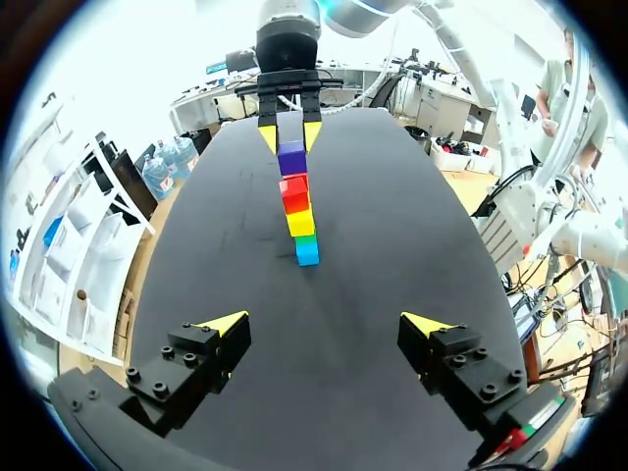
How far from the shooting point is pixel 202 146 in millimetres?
2014

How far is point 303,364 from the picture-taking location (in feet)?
0.74

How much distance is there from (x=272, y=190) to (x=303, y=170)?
0.21 m

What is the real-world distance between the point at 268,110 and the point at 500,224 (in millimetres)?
711

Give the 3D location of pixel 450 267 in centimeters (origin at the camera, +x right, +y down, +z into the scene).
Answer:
(21.4, 4.6, 29.8)

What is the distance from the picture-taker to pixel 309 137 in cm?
21.5

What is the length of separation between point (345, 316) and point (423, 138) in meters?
1.99

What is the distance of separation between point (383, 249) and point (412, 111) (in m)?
2.73

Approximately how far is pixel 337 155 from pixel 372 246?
0.28m

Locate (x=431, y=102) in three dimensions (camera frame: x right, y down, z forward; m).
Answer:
(1.052, -1.342, 1.485)

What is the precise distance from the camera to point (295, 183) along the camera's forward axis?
237mm

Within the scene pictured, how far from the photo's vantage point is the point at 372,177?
436 mm

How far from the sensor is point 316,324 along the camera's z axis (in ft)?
0.85

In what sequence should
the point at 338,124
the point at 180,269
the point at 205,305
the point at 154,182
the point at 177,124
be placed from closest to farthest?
1. the point at 205,305
2. the point at 180,269
3. the point at 338,124
4. the point at 154,182
5. the point at 177,124

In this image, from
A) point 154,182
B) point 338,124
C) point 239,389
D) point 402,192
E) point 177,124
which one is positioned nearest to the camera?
point 239,389

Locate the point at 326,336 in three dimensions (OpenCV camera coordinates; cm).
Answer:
(0.4, 12.5, 24.9)

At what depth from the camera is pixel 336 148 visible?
512mm

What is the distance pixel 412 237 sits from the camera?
33.6cm

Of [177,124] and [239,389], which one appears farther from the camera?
[177,124]

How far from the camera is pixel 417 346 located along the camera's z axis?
0.257ft

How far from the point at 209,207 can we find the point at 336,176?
0.942 ft

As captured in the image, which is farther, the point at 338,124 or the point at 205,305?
the point at 338,124

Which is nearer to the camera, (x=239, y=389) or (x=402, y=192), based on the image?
(x=239, y=389)
